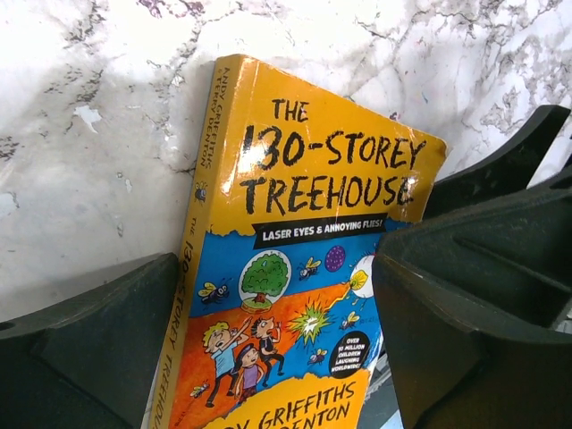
Operator: As seen in the photo, which lies farther from the camera: pixel (210, 73) or pixel (315, 334)?
Robot: Pixel (315, 334).
Operator: Work out how far pixel (453, 54) is from the camera's viewpoint.
Robot: 24.6 centimeters.
Operator: Need to know the nearer one: pixel (542, 306) or pixel (128, 182).
Robot: Pixel (128, 182).
Operator: Give me the range from the camera to pixel (540, 214).
Robot: 15.3 centimeters.
Operator: How far is pixel (210, 73) to pixel (315, 334)?
Robot: 13.7 centimeters.
